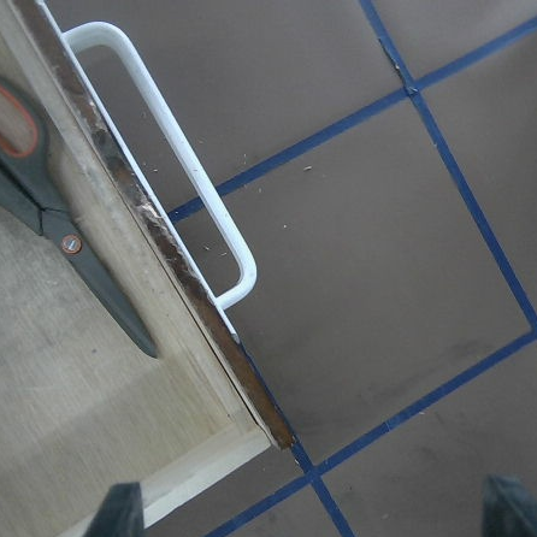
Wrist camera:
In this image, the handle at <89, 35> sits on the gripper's left.
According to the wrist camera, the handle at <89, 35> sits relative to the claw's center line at 18 cm up.
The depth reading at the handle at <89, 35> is 29 cm.
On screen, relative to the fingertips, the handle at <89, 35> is higher.
